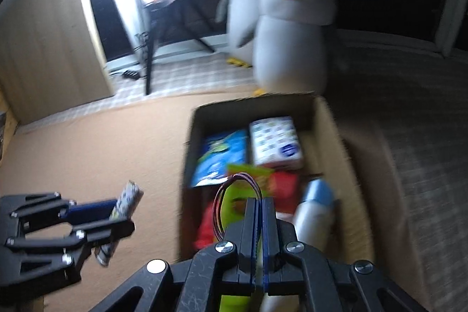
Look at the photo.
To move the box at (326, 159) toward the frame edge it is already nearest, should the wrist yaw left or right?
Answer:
Left
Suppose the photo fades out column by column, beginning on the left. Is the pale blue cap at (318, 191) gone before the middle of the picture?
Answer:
No
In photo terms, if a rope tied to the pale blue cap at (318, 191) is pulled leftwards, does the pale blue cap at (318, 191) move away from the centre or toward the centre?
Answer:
Toward the centre
